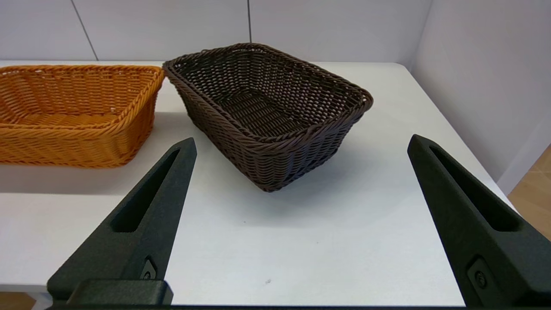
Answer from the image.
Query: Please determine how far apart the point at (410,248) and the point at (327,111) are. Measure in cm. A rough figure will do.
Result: 22 cm
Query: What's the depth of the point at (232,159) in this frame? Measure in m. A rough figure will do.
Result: 0.38 m
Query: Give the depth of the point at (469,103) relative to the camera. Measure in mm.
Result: 482 mm
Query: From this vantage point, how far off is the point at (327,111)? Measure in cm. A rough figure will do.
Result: 42 cm
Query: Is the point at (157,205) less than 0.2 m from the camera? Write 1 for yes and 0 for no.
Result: 1
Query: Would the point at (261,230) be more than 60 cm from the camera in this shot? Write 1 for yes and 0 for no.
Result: 0
